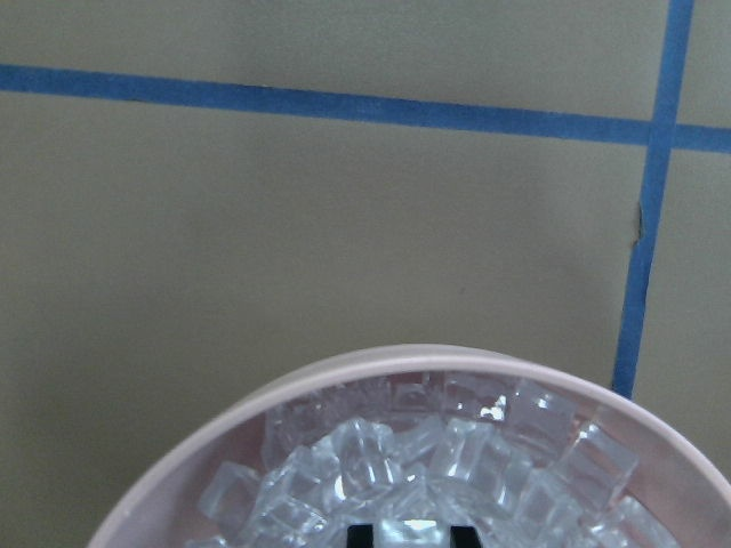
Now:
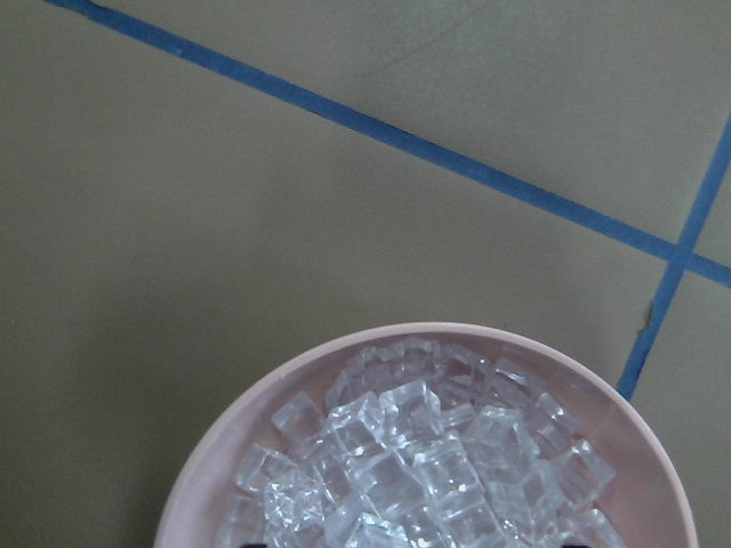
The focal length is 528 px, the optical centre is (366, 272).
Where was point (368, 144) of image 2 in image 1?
[218, 118]
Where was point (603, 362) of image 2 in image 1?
[597, 295]
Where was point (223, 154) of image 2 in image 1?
[43, 191]
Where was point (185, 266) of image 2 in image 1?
[52, 341]
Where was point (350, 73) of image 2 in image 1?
[162, 32]
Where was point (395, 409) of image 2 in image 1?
[335, 458]
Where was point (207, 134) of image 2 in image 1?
[13, 171]
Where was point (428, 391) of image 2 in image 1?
[370, 425]
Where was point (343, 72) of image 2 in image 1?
[152, 34]
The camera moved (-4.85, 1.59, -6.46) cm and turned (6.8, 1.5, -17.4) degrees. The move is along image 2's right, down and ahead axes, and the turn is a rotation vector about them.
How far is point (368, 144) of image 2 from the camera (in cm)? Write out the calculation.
In image 1: (218, 118)
Lens distortion: small
Corrected for the turn = (218, 118) rotated by (-6.8, -1.5, 17.4) degrees = (250, 144)
Parallax in x = 250 − 368 = -118 px
Pixels from centre = 250 − 366 = -116 px
Depth = (focal length × move right − pixels from centre × move ahead) ÷ parallax = (528 × (-4.85) − (-116) × (-6.46)) ÷ (-118) = (-2560.8 − 749.36) ÷ (-118) = -3310.16 ÷ (-118) = 28.1 cm
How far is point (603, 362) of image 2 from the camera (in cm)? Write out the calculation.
In image 1: (597, 295)
Lens distortion: small
Corrected for the turn = (597, 295) rotated by (-6.8, -1.5, 17.4) degrees = (558, 424)
Parallax in y = 424 − 362 = 62 px
Pixels from centre = 424 − 272 = 152 px
Depth = (focal length × move down − pixels from centre × move ahead) ÷ parallax = (528 × 1.59 − 152 × (-6.46)) ÷ 62 = (839.52 − (-981.92)) ÷ 62 = 1821.44 ÷ 62 = 29.4 cm
